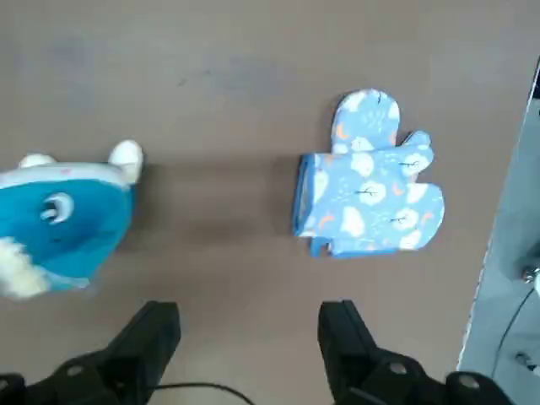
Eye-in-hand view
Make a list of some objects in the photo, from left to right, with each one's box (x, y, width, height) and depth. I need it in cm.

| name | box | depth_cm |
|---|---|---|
| blue plush toy | [0, 141, 143, 158] | 26.2 |
| blue plush toy | [293, 89, 151, 168] | 49.1 |

